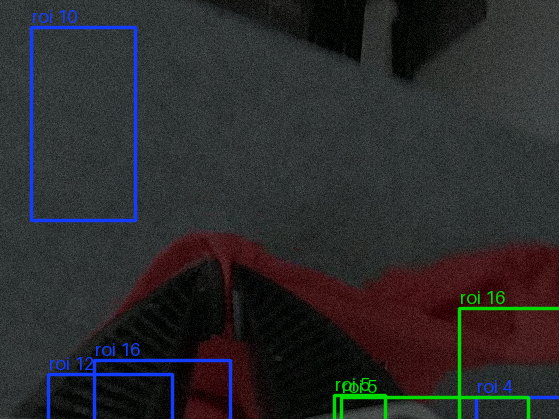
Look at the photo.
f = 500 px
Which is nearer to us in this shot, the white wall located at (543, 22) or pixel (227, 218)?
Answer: pixel (227, 218)
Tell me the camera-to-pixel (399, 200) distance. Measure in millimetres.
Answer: 443
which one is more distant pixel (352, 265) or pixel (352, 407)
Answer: pixel (352, 265)
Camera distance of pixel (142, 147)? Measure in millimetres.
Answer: 383
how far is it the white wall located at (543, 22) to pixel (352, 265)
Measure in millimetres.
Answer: 564
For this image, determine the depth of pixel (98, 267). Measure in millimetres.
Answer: 344
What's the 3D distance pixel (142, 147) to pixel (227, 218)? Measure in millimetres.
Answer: 87
